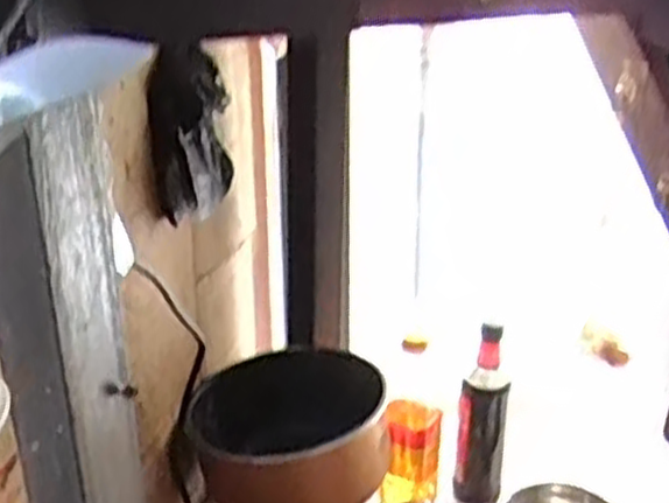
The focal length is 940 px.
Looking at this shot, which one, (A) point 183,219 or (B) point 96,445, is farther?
(A) point 183,219

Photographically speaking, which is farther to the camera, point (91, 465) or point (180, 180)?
point (180, 180)

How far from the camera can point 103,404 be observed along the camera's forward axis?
0.55m

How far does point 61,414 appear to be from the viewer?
506 mm

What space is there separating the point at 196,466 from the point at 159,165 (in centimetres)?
33.4

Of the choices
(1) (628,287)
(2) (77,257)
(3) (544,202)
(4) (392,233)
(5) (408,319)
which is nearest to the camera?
(2) (77,257)

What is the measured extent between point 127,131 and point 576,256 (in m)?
0.56

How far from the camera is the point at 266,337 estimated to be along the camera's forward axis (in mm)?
1263

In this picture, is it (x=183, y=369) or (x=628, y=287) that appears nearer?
(x=183, y=369)

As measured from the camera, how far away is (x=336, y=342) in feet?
3.72

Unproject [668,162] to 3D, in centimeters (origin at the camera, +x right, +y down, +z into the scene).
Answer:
(34.0, -9.0, 97.8)

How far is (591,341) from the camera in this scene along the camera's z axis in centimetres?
106.4

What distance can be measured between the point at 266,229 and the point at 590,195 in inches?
16.30

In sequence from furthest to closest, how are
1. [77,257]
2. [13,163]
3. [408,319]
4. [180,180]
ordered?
[408,319] > [180,180] > [77,257] > [13,163]

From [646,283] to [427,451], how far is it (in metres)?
0.30

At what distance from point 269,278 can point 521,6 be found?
473 millimetres

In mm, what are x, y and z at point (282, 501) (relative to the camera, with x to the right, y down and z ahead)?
(-55, 265, 991)

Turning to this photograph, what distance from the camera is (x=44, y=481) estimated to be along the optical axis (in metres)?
0.53

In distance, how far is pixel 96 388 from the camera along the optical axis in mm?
543

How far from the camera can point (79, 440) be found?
0.52 metres

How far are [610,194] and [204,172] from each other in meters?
0.43

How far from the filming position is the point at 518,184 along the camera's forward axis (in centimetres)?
128.6

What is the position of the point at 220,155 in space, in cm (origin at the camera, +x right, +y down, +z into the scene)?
(-11.7, -9.8, 96.9)
